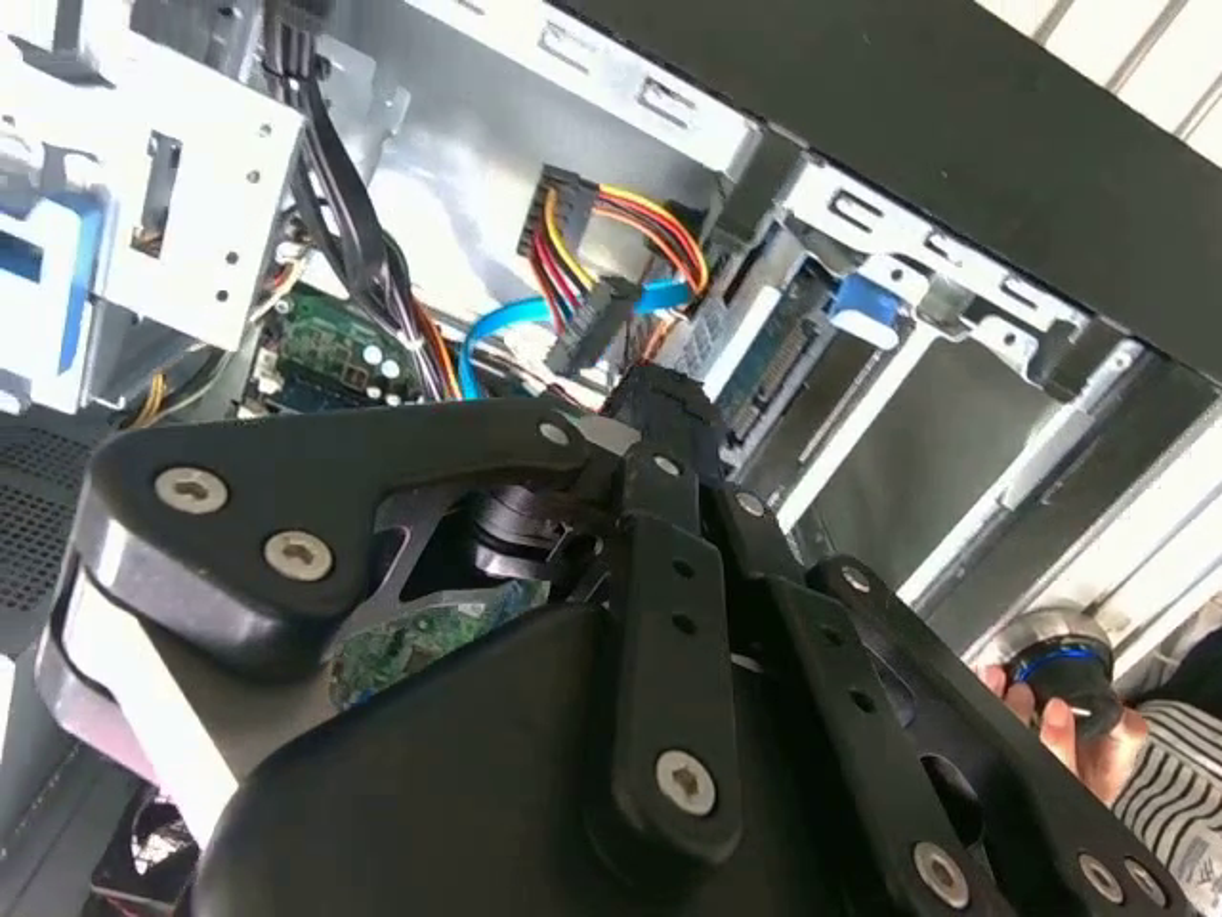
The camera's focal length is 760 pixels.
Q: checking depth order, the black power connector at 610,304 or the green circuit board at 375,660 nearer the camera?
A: The black power connector
